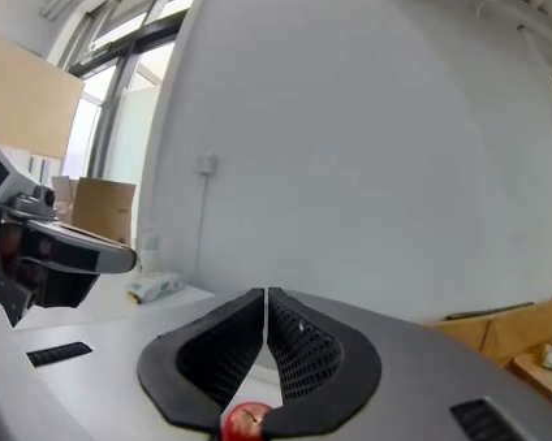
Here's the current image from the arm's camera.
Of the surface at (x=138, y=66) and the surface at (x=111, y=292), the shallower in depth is the surface at (x=111, y=292).
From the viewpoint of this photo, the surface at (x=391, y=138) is 66.1 centimeters away.
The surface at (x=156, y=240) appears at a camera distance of 70.0 centimeters.
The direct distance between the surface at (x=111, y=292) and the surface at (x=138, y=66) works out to 213.1 centimeters.
